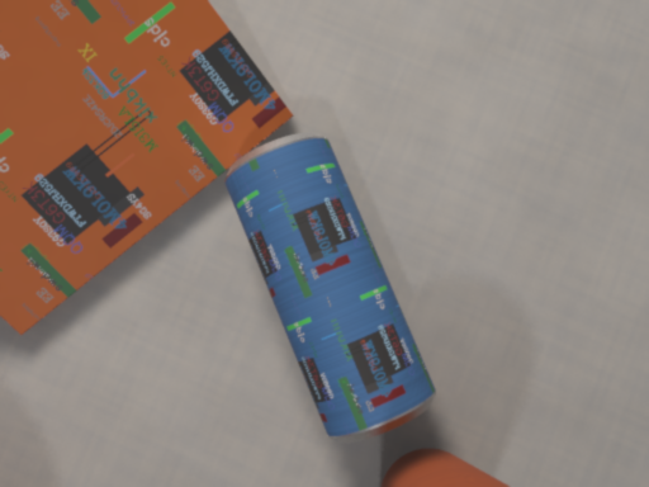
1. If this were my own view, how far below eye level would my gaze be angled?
84°
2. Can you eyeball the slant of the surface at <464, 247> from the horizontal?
0°
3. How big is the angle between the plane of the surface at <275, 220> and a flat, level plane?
24°
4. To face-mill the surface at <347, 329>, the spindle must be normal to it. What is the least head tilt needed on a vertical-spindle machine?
0°
